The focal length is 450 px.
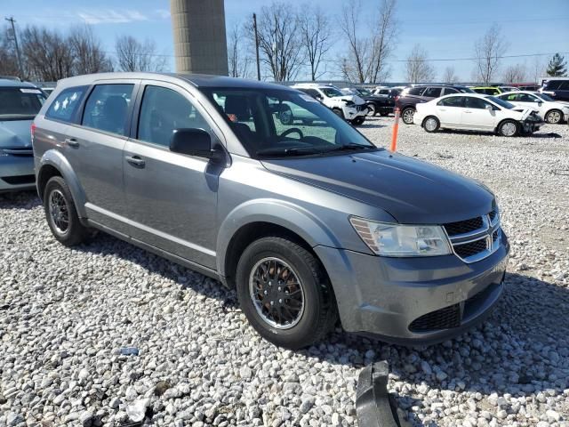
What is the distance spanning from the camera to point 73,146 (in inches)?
176

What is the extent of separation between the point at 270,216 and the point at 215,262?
27.9 inches

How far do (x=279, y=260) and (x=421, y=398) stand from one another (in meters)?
1.19

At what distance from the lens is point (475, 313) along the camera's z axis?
2.86 metres

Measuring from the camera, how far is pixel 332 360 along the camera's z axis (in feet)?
9.89

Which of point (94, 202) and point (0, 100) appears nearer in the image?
point (94, 202)

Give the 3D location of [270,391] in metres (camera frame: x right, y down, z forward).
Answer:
(-0.08, 1.08, 2.72)

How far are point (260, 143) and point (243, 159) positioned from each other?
0.27 metres

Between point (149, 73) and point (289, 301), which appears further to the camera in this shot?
point (149, 73)

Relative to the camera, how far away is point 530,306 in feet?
12.5

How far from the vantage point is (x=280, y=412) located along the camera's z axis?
2539 millimetres

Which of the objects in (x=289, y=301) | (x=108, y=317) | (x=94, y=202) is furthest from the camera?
(x=94, y=202)

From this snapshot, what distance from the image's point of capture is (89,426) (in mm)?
2422

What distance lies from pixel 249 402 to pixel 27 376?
142 cm

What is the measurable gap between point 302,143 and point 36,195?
18.4 ft

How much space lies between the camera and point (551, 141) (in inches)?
607

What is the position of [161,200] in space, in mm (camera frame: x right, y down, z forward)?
(-983, -103, 3598)

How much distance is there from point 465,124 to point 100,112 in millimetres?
15927

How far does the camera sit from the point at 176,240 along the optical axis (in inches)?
141

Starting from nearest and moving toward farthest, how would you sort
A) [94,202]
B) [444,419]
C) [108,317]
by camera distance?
[444,419] < [108,317] < [94,202]

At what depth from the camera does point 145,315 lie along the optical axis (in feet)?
11.8

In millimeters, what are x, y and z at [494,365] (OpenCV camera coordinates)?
(1408, 1015, 3018)

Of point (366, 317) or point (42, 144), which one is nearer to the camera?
point (366, 317)
